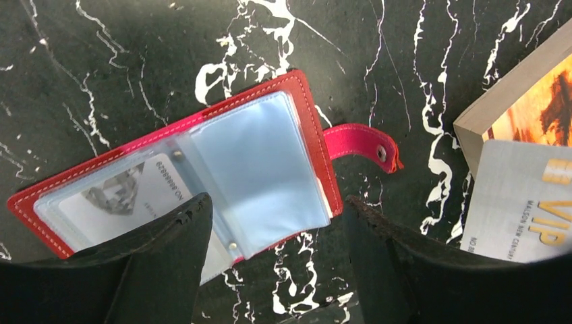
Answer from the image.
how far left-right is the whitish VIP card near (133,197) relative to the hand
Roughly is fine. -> I'd say 7cm left.
